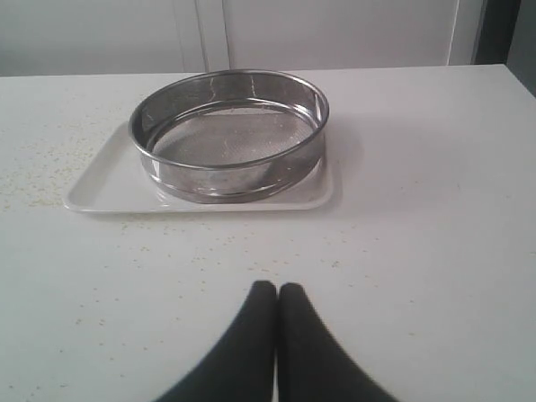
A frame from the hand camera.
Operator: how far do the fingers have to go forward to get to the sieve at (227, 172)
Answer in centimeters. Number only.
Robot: 26.2
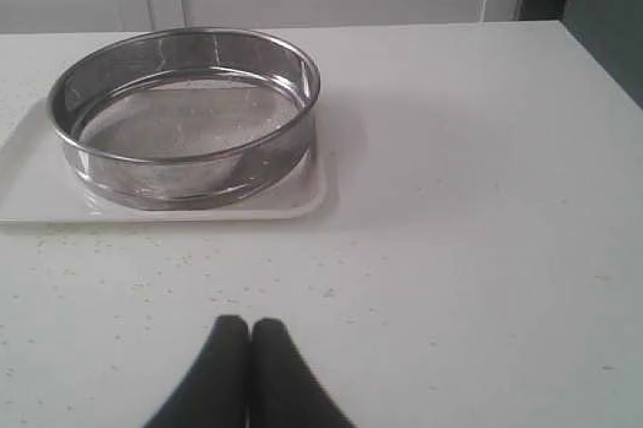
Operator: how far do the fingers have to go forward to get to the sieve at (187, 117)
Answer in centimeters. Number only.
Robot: 41.7
